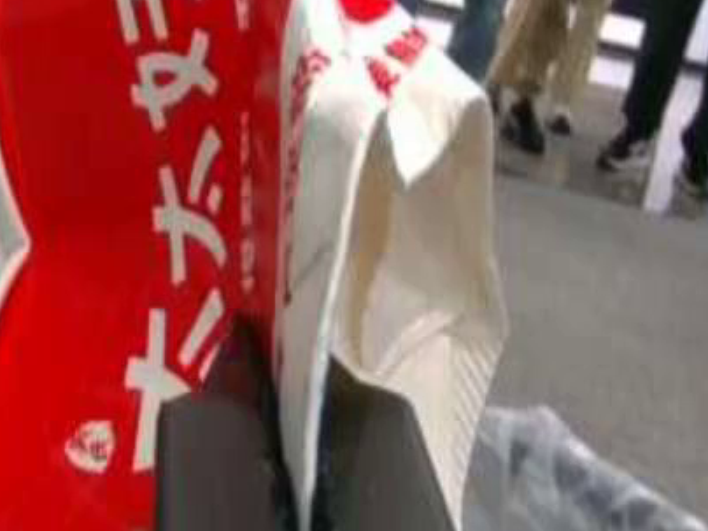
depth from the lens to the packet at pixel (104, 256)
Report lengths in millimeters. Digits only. 144
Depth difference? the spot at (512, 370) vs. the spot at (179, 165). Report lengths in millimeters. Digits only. 1289
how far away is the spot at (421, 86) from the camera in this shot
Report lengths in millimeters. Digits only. 127
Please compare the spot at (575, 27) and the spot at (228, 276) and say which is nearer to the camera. spot at (228, 276)
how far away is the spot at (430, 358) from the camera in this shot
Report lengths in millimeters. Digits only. 141
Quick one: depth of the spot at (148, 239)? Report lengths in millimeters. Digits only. 143
